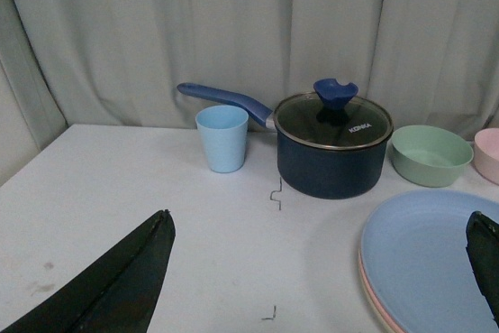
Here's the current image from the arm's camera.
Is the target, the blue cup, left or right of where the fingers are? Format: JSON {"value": "left"}
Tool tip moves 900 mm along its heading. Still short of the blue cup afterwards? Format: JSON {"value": false}
